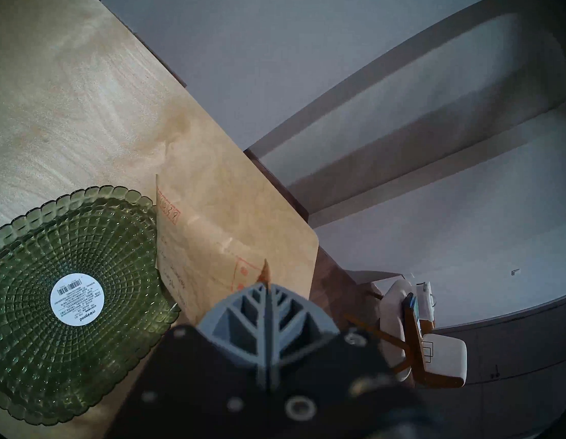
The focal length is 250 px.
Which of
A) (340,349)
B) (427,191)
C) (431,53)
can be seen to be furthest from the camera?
(427,191)

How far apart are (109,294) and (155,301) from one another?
0.044 metres

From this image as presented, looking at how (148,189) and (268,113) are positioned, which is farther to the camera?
(268,113)

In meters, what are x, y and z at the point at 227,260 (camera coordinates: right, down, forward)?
(-0.033, 0.025, 0.149)

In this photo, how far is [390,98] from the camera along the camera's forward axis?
1309 mm

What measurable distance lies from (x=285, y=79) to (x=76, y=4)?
105.8cm

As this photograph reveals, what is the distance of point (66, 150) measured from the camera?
8.11 inches

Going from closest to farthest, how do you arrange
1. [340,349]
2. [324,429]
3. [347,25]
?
[324,429] → [340,349] → [347,25]

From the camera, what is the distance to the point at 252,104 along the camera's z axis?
129.4 centimetres

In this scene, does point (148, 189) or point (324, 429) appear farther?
point (148, 189)

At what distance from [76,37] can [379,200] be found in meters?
1.651

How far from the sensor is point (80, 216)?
7.67 inches

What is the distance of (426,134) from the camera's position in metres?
1.409

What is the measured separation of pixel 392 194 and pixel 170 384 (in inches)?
67.10

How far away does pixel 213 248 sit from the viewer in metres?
0.154

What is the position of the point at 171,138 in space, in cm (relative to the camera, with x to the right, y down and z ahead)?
(-14.8, -10.7, 31.2)

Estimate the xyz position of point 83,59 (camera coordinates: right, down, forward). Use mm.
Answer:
(-240, -194, 238)

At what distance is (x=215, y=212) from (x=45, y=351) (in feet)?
0.779

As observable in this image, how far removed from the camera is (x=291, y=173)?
5.853 ft

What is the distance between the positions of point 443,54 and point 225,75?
1.109 metres

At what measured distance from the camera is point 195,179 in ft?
1.060

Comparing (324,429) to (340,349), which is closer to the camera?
(324,429)

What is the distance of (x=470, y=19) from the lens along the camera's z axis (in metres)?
0.926
